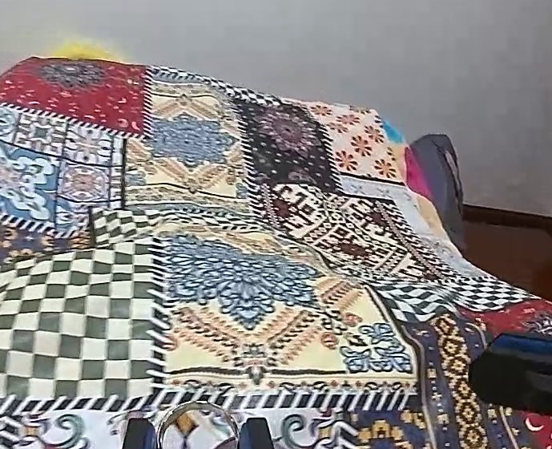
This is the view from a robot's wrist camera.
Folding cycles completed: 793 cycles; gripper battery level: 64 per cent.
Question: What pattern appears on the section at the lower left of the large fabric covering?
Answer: A checkerboard pattern

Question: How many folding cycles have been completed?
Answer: 793 cycles

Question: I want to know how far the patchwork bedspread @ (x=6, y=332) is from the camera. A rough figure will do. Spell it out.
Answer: twenty-six centimetres

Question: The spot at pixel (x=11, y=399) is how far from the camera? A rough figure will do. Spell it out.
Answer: twenty-four centimetres

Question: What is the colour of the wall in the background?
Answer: Grey

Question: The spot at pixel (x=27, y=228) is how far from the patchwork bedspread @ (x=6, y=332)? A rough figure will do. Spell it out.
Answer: twenty-five centimetres

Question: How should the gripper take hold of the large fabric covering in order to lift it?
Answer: Pinch a fold or edge gently

